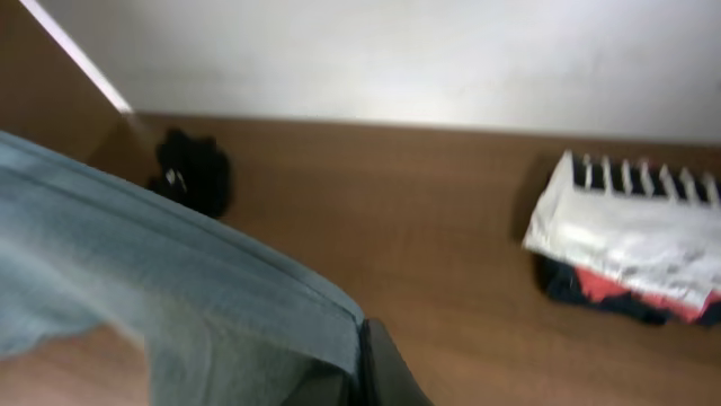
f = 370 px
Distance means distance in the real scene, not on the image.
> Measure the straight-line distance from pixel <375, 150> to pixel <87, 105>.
roughly 82.1 cm
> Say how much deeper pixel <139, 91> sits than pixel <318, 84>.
roughly 20.6 cm
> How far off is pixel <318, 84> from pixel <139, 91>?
roughly 57.2 cm
